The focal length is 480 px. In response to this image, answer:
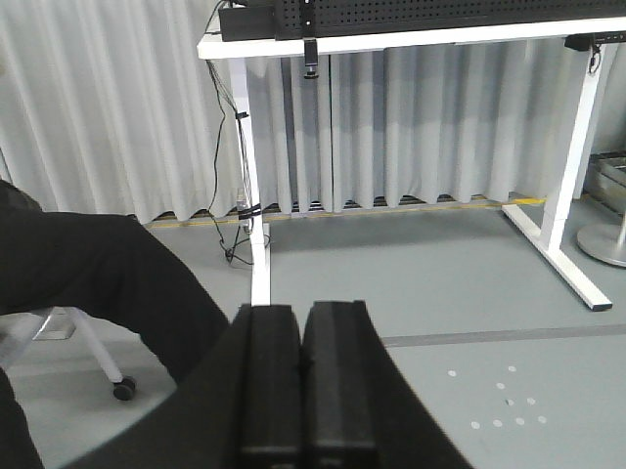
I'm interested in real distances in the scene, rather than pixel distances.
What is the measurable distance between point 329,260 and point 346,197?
388mm

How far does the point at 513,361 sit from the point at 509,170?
0.989 meters

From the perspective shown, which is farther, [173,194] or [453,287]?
[173,194]

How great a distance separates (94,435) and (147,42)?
1.295 m

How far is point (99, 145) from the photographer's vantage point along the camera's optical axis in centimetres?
196.4

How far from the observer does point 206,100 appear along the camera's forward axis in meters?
1.875

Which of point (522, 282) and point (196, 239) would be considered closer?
point (522, 282)

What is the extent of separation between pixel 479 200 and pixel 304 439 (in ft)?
7.199

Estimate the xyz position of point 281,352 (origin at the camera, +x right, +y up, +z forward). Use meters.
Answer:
(-0.004, -0.028, 0.098)

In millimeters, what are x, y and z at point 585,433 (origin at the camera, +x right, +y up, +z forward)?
(635, -496, 1085)

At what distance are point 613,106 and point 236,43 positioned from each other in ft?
5.915

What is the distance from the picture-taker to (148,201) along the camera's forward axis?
81.63 inches

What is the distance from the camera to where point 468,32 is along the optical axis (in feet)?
3.658

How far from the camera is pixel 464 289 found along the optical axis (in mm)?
1593

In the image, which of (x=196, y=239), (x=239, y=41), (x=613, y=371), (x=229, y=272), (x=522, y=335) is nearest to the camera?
(x=239, y=41)

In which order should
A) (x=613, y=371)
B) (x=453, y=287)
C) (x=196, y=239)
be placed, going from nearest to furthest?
(x=613, y=371)
(x=453, y=287)
(x=196, y=239)

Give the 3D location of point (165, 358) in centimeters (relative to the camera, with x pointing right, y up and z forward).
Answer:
(-27.5, -29.3, 97.4)

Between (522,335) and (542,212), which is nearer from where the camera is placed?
(522,335)

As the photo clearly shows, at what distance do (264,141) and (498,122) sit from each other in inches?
37.42

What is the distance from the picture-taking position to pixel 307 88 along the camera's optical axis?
1850 mm

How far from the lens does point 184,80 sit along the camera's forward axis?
1.845m

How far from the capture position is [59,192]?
1.990 meters

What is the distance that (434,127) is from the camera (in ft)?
6.360
